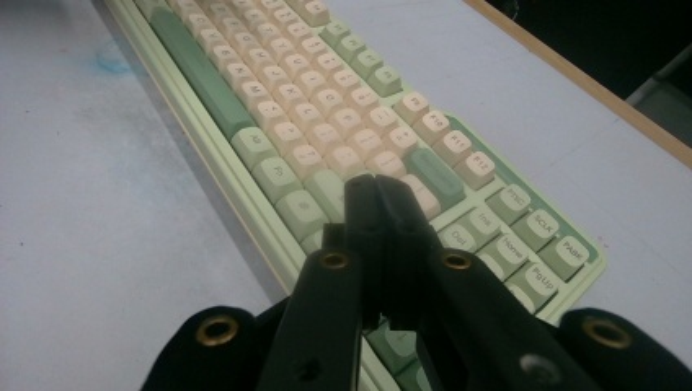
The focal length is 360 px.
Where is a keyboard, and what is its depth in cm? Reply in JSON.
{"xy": [301, 113], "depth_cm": 20.3}
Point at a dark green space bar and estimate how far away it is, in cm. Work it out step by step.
Pixel: (224, 106)
Edge pixels: (188, 79), (209, 64)
Apparent size = √((209 - 188)² + (79 - 64)²) = 26 px
True size ≈ 1.5 cm
Depth = focal length × true size / apparent size = 360 × 1.5 / 26 = 20.8 cm
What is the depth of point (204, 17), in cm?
23.8
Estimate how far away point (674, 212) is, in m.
0.289
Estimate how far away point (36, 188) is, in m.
0.170
